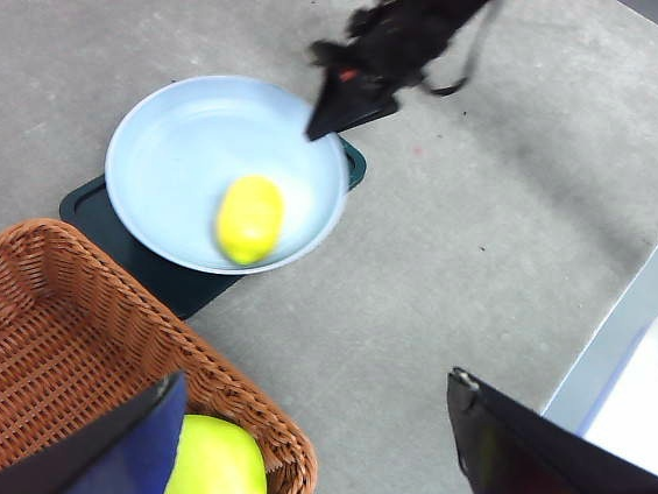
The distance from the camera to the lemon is 44.3 cm.
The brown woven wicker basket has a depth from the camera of 40.8 cm.
